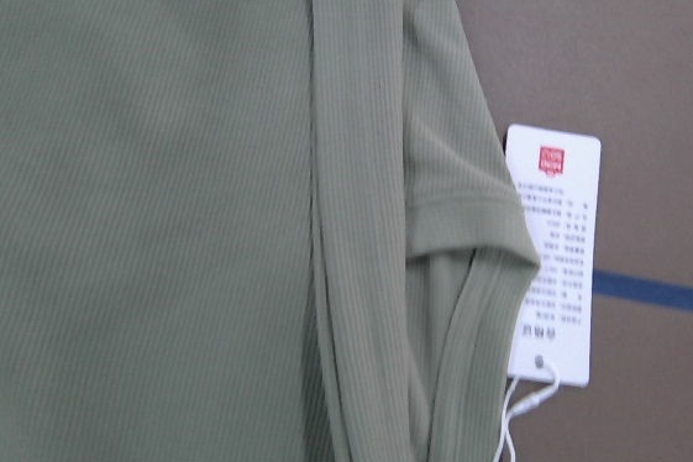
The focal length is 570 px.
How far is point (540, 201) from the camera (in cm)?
23.5
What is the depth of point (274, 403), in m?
0.198
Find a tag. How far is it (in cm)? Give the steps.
Position in the image: (552, 166)
Edge pixels: (541, 380), (554, 131)
Apparent span = sqrt((554 - 541)^2 + (380 - 131)^2) = 249 px
True span: about 10.2 cm
Depth = focal length * true span / apparent span = 570 * 10.2 / 249 = 23.3 cm
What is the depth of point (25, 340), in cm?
19.1
